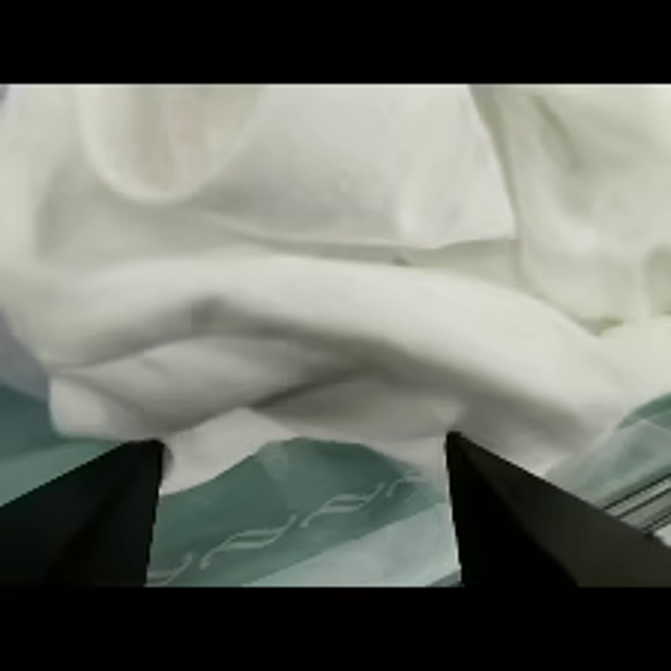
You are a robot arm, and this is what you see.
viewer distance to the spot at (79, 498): 9 centimeters.
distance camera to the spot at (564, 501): 9 centimeters.
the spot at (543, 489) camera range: 10 centimeters.
